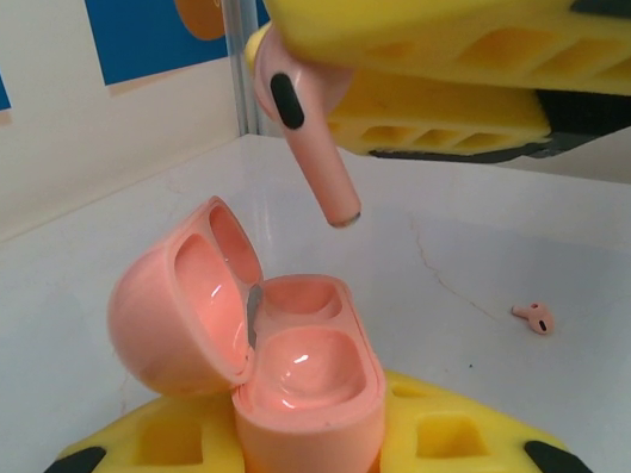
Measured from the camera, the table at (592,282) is 0.38 m away.
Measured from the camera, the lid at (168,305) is 0.06 m away.
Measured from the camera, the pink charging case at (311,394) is 0.07 m away.
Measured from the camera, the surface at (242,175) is 0.64 m away.
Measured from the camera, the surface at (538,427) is 0.27 m away.
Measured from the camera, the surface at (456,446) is 0.07 m away.
